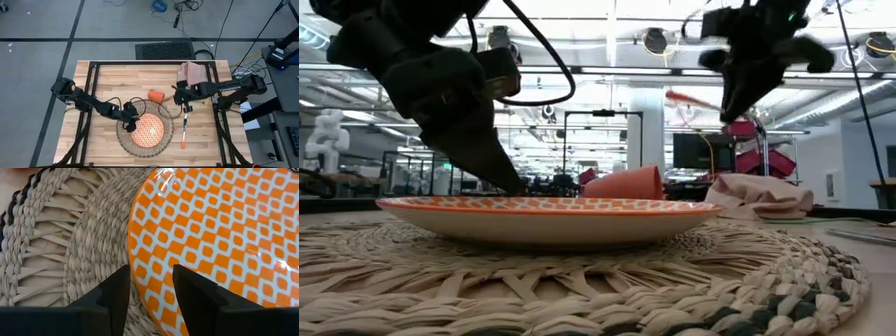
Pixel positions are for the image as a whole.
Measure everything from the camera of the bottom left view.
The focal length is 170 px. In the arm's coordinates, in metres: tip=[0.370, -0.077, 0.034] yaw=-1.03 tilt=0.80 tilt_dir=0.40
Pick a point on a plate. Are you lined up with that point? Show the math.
Plate: at (219, 225)
Going straight down, the gripper lands at: (148, 278)
Offset right in the picture: about 0.072 m
Offset up in the picture: about 0.054 m
Picture right, in the arm's axes = (cos(yaw), sin(yaw)) = (cos(-1.03), sin(-1.03)) = (0.515, -0.857)
Picture up, in the arm's axes = (-sin(yaw), cos(yaw)) = (0.857, 0.515)
Move = offset right * picture right + offset up * picture up = 0.072 * (0.515, -0.857) + 0.054 * (0.857, 0.515) = (0.083, -0.034) m
Goal = tip + move = (0.370, -0.077) + (0.083, -0.034) = (0.453, -0.111) m
Length of the move = sqrt(0.083^2 + (-0.034)^2) = 0.090 m
Lined up (within 0.02 m)? 0.090 >= 0.02, so no
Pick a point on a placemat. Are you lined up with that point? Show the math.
Placemat: at (57, 247)
Going straight down, the gripper lands at: (148, 278)
Offset right in the picture: about -0.074 m
Offset up in the picture: about 0.030 m
Picture right, in the arm's axes = (cos(yaw), sin(yaw)) = (cos(-1.03), sin(-1.03)) = (0.515, -0.857)
Picture up, in the arm's axes = (-sin(yaw), cos(yaw)) = (0.857, 0.515)
Move = offset right * picture right + offset up * picture up = -0.074 * (0.515, -0.857) + 0.030 * (0.857, 0.515) = (-0.012, 0.079) m
Goal = tip + move = (0.370, -0.077) + (-0.012, 0.079) = (0.358, 0.002) m
Length of the move = sqrt((-0.012)^2 + 0.079^2) = 0.080 m
Lined up (within 0.02 m)? 0.080 >= 0.02, so no
